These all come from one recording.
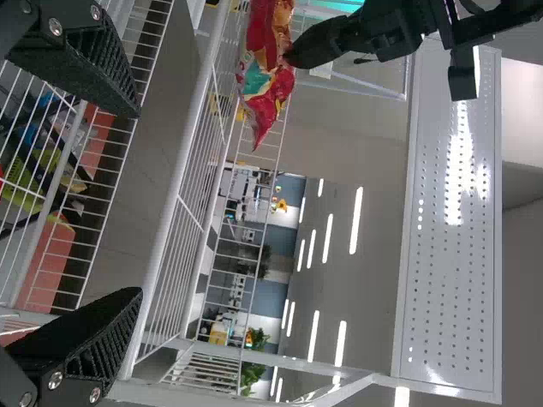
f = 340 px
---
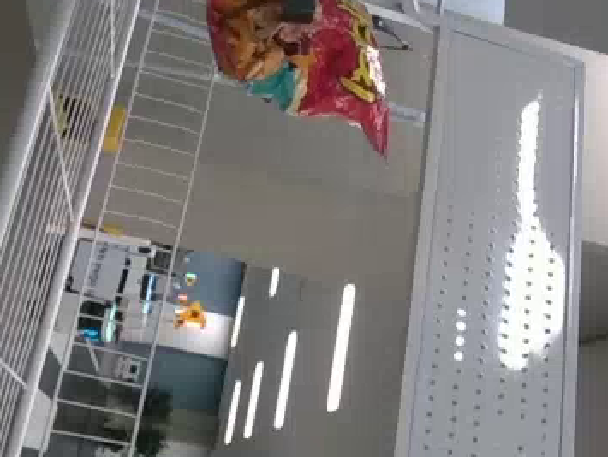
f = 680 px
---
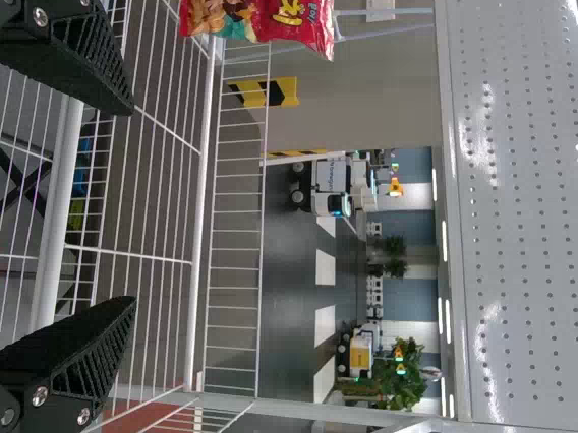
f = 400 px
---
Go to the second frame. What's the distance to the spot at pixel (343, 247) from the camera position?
2.26 metres
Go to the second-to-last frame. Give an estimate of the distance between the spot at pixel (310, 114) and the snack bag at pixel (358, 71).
0.05 metres
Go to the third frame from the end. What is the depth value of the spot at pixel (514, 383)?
2.00 metres
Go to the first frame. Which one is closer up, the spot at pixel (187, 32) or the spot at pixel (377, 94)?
the spot at pixel (187, 32)
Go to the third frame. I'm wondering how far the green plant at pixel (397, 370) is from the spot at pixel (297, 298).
3.86 metres
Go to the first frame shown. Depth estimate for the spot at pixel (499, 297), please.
0.59 metres
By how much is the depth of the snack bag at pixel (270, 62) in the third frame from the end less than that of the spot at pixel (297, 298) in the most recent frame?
4.79 metres
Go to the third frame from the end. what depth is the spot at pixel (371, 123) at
1.77 metres
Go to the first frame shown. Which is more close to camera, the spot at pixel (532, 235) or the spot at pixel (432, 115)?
the spot at pixel (432, 115)
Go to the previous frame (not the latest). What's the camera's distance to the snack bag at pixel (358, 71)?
0.60 metres
